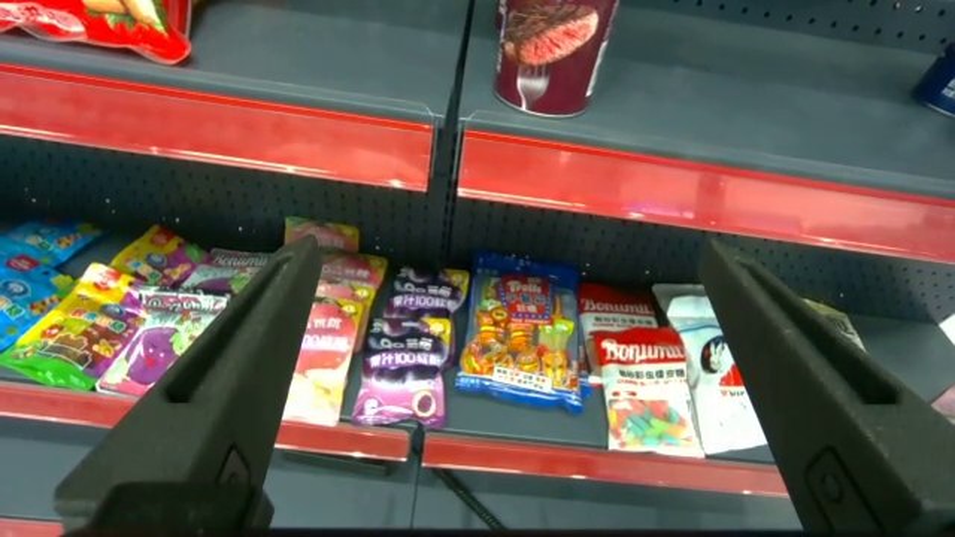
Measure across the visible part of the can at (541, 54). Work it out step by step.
Real size ~ 6.2 cm
Endpoints: (498, 51), (601, 59)
Apparent size = sqrt((601 - 498)**2 + (59 - 51)**2) = 103 px
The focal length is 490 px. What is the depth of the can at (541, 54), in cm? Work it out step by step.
Depth = focal length * real size / apparent size = 490 * 6.2 / 103 = 29.5 cm
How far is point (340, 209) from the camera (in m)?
0.734
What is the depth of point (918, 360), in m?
0.776
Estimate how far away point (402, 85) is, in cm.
31.4
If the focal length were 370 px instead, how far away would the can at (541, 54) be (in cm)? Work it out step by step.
Depth = focal length * real size / apparent size = 370 * 6.2 / 103 = 22.3 cm
